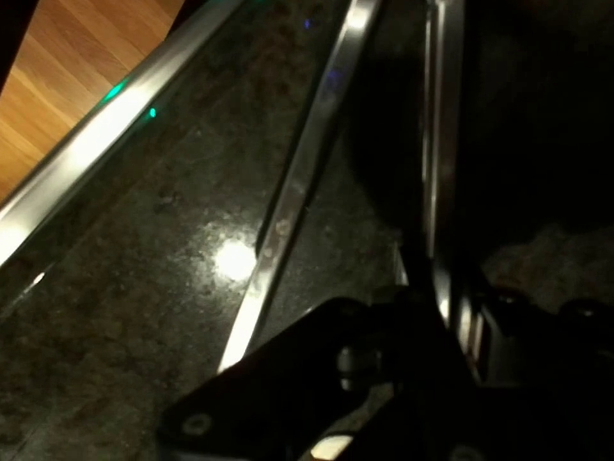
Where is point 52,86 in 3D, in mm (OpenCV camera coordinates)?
(-584, -334, 1143)

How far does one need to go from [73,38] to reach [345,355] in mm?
1199

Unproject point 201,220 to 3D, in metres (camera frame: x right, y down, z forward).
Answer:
(-0.038, -0.004, 0.175)

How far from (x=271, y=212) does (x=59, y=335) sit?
0.107 m

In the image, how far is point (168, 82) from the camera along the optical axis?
15.9 centimetres

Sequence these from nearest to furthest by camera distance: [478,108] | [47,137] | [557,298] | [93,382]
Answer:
1. [478,108]
2. [557,298]
3. [93,382]
4. [47,137]

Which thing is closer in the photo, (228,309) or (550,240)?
(550,240)

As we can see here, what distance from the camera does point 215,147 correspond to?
0.164 metres

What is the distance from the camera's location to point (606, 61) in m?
0.137

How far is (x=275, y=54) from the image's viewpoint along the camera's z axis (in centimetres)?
15.0

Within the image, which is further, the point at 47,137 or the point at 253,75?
the point at 47,137

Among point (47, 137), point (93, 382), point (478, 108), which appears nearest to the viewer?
point (478, 108)

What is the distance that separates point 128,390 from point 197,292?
6.2 cm

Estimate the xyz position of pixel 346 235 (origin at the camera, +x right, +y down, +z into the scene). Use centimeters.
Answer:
(1.5, 0.2, 17.1)

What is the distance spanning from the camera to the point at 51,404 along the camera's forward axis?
22.0 cm

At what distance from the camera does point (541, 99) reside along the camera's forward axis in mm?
144

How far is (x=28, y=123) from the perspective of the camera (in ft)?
3.901

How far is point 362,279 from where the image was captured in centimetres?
17.7

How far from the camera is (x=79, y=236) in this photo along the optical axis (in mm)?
184

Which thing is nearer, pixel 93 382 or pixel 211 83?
pixel 211 83

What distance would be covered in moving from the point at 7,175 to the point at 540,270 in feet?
4.521

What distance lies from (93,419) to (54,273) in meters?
0.074

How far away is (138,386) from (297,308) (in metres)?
0.081
